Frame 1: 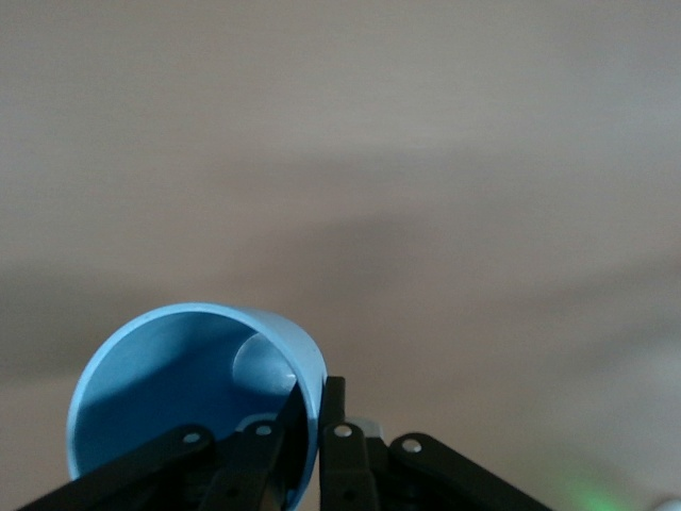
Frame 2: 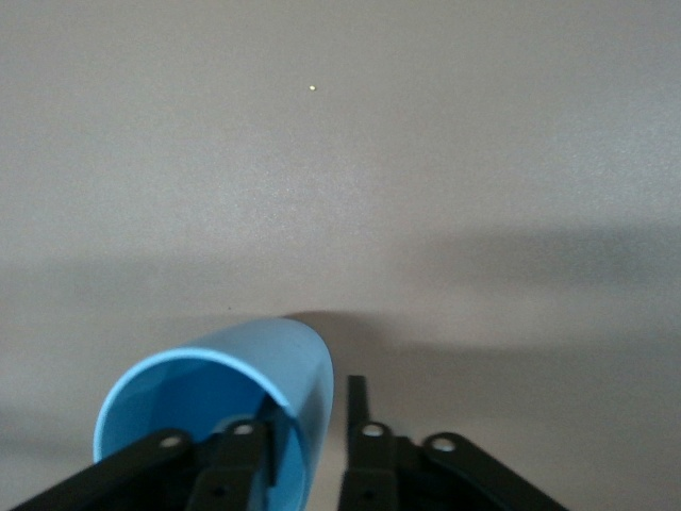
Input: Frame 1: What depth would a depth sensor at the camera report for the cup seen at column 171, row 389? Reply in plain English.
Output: About 167 millimeters from the camera.
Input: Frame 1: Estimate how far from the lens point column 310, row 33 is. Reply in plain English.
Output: Close to 335 millimeters.
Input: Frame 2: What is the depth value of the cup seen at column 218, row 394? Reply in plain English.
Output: It's 212 millimeters away.
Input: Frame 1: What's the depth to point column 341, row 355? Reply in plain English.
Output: The depth is 413 millimeters.
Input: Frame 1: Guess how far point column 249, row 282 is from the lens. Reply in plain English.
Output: It's 361 millimeters away.
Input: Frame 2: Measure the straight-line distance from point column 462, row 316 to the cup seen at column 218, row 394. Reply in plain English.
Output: Around 134 millimeters, point to point.
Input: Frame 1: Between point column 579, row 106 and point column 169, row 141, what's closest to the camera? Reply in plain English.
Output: Looks like point column 169, row 141.
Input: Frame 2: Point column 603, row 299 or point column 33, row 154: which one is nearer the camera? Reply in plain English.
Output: It's point column 603, row 299.
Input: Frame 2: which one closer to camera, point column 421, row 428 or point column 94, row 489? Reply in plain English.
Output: Point column 94, row 489 is closest.
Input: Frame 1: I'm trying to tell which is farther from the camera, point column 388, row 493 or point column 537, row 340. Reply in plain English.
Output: The more distant is point column 537, row 340.
